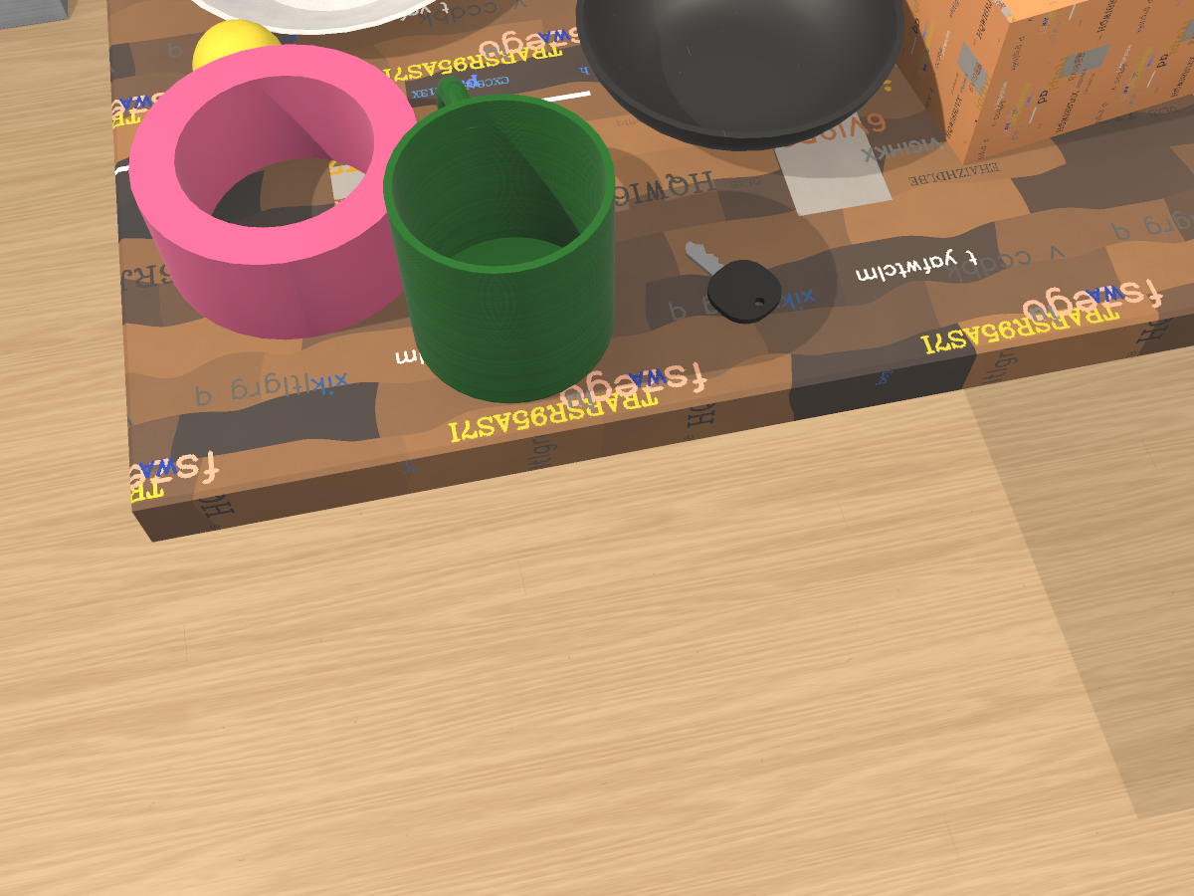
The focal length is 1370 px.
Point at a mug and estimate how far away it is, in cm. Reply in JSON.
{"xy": [504, 213], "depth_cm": 54.2}
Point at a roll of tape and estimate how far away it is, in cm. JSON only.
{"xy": [253, 133], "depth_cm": 56.3}
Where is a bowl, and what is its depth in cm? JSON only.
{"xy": [741, 64], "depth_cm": 60.2}
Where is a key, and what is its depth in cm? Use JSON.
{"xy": [737, 286], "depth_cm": 54.4}
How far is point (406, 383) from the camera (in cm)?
52.6
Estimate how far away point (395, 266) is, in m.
0.532
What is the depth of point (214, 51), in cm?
56.2
